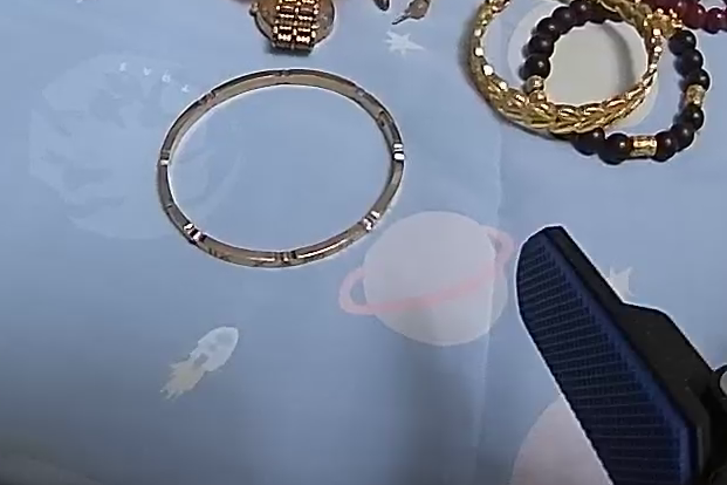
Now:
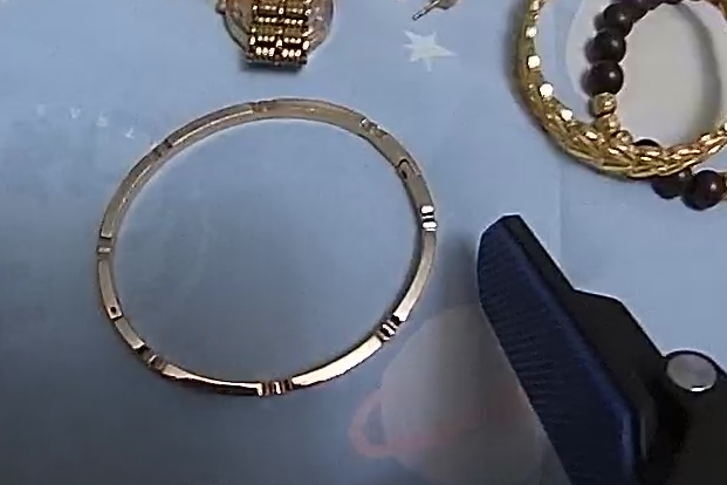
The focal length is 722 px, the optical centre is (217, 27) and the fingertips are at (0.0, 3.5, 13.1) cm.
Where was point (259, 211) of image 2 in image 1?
[278, 143]
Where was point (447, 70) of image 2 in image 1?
[417, 58]
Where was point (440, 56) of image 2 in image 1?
[412, 49]
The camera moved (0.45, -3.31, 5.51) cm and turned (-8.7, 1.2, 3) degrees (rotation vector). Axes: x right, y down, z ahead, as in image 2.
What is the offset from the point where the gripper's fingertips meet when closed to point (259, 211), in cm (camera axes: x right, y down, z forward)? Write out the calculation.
In image 1: (278, 143)
Lens distortion: small
Without the rotation = (278, 143) rotated by (8.7, -1.2, -3) degrees = (265, 29)
Parallax in y = 29 - 211 = -182 px
Pixels from centre = 29 - 27 = 2 px
Depth = (focal length · move down - pixels from centre · move ahead) / parallax = (722 · (-3.31) - 2 · 5.51) / (-182) = (-2389.82 - 11.02) / (-182) = -2400.84 / (-182) = 13.2 cm
Right of the camera = (x - centre x) · depth / focal length = (259 - 217) · 13.2 / 722 = 0.8 cm
Down from the camera = (y - centre y) · depth / focal length = (211 - 27) · 13.2 / 722 = 3.4 cm
Offset = (right, down, depth) - fingertips = (0.8, 3.4, 13.2) - (0.0, 3.5, 13.1) = (0.8, -0.1, 0.1) cm
Would the fingertips close on that exact spot? yes
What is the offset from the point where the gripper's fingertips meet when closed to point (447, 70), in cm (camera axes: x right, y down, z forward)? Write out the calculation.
In image 1: (417, 58)
Lens distortion: small
Without the rotation = (417, 58) rotated by (8.7, -1.2, -3) degrees = (400, -62)
Parallax in y = -62 - 70 = -132 px
Pixels from centre = -62 - 27 = -89 px
Depth = (focal length · move down - pixels from centre · move ahead) / parallax = (722 · (-3.31) - (-89) · 5.51) / (-132) = (-2389.82 - (-490.39)) / (-132) = -1899.43 / (-132) = 14.4 cm
Right of the camera ≈ 4.8 cm
Down from the camera ≈ 0.9 cm
Offset = (right, down, depth) - fingertips = (4.8, 0.9, 14.4) - (0.0, 3.5, 13.1) = (4.8, -2.6, 1.3) cm
Would the fingertips close on that exact spot? no
